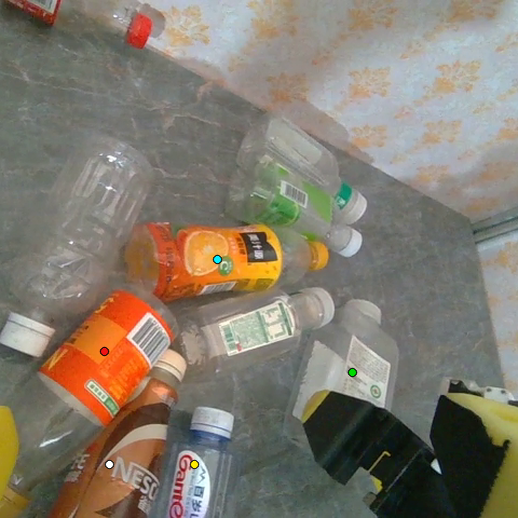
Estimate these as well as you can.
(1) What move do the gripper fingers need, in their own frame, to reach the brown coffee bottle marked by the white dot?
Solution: Move the gripper 2.7 in to the left, 6.1 in down and 4.3 in forward.
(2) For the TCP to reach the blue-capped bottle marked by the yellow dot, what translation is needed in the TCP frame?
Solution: Should be 0.7 in to the left, 7.2 in down and 5.2 in forward.
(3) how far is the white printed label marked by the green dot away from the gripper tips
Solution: That's about 13.3 in.
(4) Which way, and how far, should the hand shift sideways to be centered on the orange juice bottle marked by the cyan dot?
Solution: Around 0.2 in to the left.
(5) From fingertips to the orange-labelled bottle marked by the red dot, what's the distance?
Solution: 7.6 in away.
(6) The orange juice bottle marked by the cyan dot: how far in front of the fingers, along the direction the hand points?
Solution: 9.5 in more.
